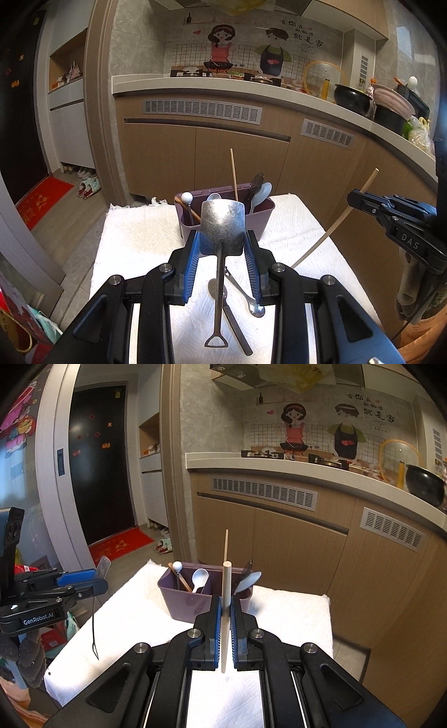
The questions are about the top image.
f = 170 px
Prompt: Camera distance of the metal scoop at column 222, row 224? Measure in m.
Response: 0.118

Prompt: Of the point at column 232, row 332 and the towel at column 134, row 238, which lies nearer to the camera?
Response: point at column 232, row 332

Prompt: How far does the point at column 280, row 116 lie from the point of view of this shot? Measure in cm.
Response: 67.8

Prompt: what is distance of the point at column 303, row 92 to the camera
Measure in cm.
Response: 100.5

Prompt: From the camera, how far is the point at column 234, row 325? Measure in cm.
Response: 22.7

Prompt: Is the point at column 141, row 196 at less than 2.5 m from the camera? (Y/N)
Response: Y

